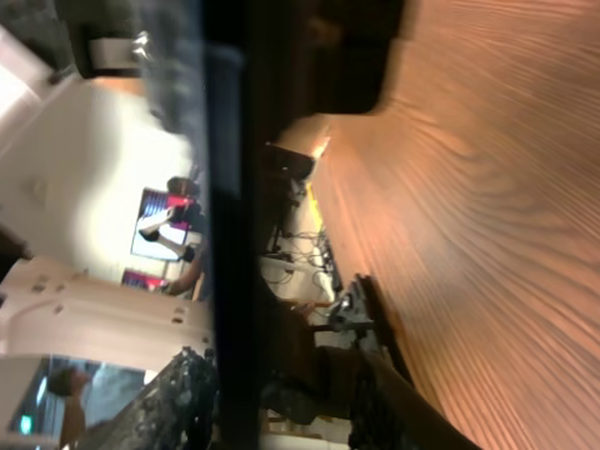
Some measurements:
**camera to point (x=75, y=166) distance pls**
Along the camera's viewing axis, point (x=75, y=166) is 363.2 cm out.

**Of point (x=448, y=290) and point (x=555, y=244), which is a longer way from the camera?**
Of point (x=448, y=290) and point (x=555, y=244), the more remote from the camera is point (x=448, y=290).

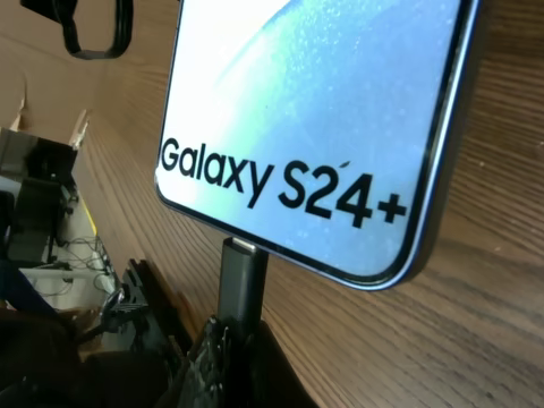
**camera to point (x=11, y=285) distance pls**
Along the camera's viewing axis, point (x=11, y=285) is 166.1 cm out.

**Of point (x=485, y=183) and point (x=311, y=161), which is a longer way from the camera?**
Of point (x=485, y=183) and point (x=311, y=161), the more remote from the camera is point (x=485, y=183).

